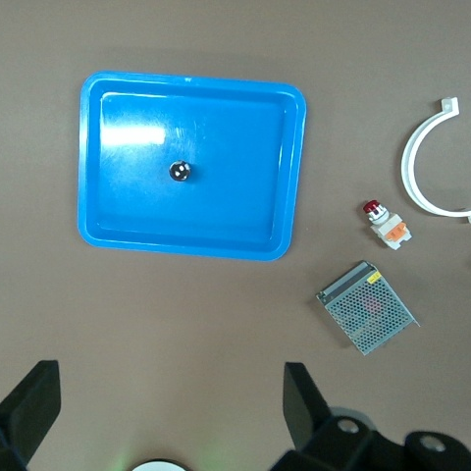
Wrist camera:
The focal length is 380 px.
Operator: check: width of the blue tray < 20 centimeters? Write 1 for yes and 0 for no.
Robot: 0
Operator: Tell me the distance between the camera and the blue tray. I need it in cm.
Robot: 60.0 centimeters or so.
